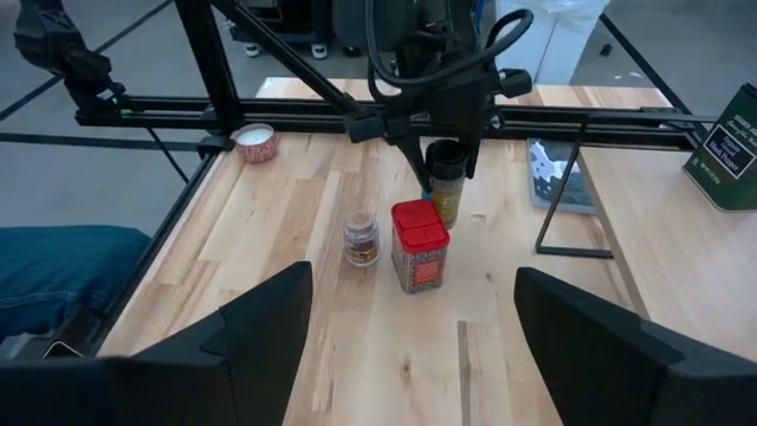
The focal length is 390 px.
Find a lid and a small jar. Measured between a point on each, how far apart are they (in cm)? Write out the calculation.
Lid: pixel (419, 225), depth ≈ 38.5 cm
Small jar: pixel (361, 226), depth ≈ 41.5 cm
Offset across the image ≈ 6.0 cm
Depth offset = 41.5 − 38.5 = 3.0 cm
Straight-line distance = √(offset across the image² + depth offset²) = √(6.0² + 3.0²) = 6.7 cm
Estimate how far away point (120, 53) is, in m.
2.651
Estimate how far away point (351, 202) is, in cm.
52.7
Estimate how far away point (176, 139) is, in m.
1.891
